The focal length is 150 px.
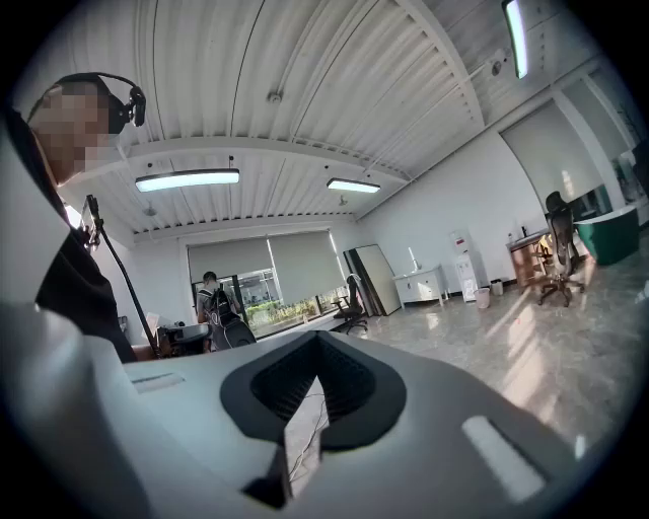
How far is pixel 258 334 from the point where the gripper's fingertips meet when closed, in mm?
3580

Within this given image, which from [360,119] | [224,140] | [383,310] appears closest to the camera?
[224,140]

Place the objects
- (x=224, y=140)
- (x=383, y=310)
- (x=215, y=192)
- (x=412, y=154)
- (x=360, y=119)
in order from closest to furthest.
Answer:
(x=224, y=140) < (x=360, y=119) < (x=215, y=192) < (x=412, y=154) < (x=383, y=310)

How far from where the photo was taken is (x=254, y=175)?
2.084 m

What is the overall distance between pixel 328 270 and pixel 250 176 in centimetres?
289.2

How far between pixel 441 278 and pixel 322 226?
3.265 meters

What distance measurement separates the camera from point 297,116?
1.351m

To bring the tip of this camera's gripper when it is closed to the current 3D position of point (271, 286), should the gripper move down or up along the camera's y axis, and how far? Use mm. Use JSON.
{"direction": "down", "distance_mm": 655}

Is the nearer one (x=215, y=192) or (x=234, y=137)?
(x=234, y=137)

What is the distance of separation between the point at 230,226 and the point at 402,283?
4120mm

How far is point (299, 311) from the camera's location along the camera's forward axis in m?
3.508

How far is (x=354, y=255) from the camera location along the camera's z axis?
405.8 cm

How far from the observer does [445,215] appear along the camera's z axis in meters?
2.683

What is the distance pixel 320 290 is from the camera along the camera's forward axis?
3.844 m

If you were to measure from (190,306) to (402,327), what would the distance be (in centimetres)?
405.6

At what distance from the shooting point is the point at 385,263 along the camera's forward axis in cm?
416.2

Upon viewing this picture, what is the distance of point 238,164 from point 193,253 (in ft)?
7.410

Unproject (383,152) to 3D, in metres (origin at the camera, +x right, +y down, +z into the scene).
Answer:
(1.089, -1.762, 2.215)

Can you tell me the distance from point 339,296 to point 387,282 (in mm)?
1366

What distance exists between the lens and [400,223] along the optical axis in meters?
3.698

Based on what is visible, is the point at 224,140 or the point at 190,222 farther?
the point at 190,222

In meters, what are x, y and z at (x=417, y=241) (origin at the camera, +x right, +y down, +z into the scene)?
(2.380, -0.338, 3.373)

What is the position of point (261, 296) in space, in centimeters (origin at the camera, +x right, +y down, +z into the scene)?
(-131.8, 91.7, 323.4)

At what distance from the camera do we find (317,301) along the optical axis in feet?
12.399

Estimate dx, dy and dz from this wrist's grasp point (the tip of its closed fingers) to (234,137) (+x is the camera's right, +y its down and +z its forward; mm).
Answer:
(-958, -1392, 1233)

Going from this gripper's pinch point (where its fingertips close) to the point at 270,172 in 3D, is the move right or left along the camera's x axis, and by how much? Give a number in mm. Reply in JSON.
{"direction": "left", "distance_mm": 763}

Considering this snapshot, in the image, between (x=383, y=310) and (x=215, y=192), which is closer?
(x=215, y=192)
